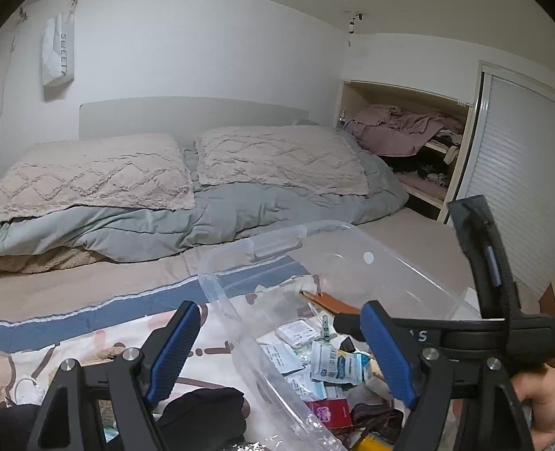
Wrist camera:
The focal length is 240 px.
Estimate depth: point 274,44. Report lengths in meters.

Around 0.973m.

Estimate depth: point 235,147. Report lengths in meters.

Around 0.793m.

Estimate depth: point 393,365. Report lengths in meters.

Around 0.072m.

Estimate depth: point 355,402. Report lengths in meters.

Around 0.281m.

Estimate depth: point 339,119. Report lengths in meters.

Around 1.390m.

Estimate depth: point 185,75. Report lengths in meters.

Around 0.846m.

